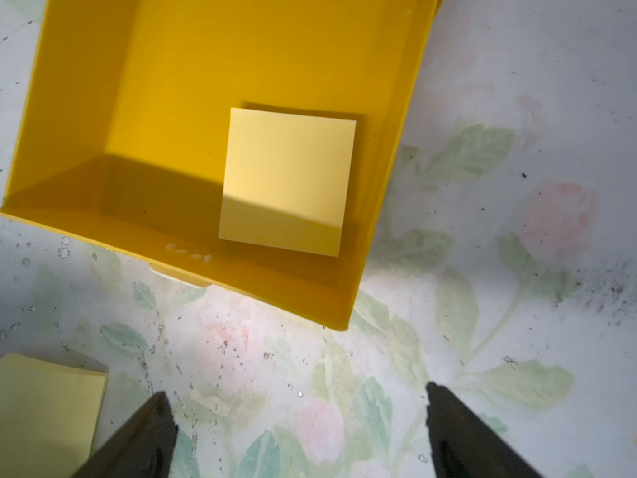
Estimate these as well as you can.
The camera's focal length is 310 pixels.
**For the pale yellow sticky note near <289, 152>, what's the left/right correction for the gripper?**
Looks like 0.8 centimetres left.

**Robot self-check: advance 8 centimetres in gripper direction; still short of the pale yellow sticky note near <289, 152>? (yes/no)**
Yes

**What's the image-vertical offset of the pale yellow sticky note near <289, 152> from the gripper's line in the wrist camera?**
A correction of 4.2 centimetres up.

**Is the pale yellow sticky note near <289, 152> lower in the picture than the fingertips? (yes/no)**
No.

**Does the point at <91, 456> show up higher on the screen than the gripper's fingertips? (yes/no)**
No.

